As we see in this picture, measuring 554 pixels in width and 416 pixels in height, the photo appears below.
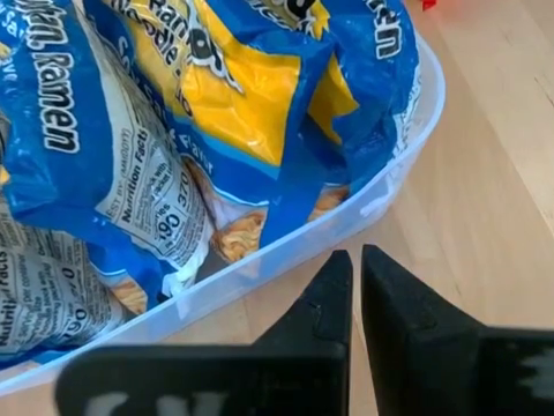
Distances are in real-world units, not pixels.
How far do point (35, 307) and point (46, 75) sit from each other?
7.0cm

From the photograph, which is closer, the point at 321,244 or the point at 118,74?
the point at 118,74

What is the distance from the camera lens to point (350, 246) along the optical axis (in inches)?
6.87

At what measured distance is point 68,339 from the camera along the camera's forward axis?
134mm

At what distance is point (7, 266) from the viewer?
0.387ft

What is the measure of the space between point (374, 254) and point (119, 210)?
0.232ft

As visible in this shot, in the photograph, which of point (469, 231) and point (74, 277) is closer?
point (74, 277)

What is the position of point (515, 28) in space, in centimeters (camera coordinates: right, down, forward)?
(13.0, -9.8, 19.2)

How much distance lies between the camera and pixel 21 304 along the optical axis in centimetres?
11.8

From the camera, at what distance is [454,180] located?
0.173 meters

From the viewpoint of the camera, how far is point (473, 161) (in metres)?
0.174

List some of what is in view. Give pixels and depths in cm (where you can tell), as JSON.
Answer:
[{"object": "blue packets", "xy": [150, 150], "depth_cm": 11.1}, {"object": "clear tray", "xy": [403, 170]}]

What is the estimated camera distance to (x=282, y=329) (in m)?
0.064

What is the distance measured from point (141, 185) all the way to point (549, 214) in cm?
16.9

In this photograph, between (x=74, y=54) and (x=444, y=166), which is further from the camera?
(x=444, y=166)

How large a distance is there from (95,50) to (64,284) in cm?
7.6

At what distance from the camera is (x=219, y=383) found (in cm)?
3.5

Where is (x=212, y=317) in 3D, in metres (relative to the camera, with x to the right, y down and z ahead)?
(-0.029, 0.051, 0.178)
